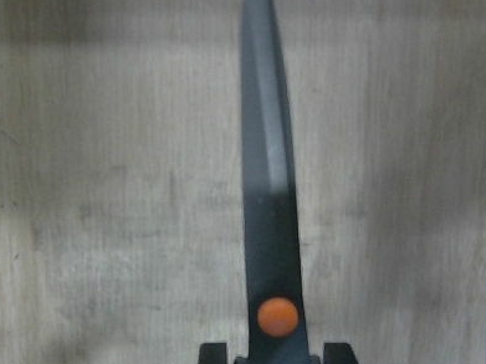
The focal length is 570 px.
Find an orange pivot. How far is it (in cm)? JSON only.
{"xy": [277, 318], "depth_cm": 14.1}
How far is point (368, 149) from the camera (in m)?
0.211
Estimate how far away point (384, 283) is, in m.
0.219
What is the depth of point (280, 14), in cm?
20.1
